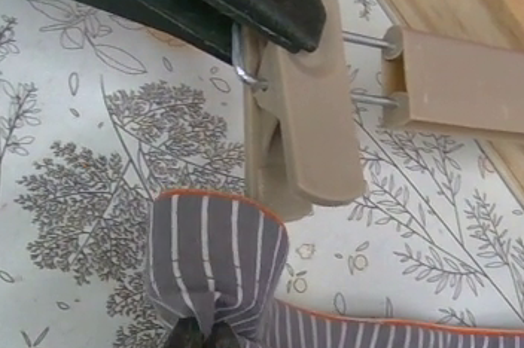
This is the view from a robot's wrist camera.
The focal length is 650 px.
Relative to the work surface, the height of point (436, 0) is 27 mm.
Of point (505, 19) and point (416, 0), point (505, 19) is higher.
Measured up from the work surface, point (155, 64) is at 0 mm.
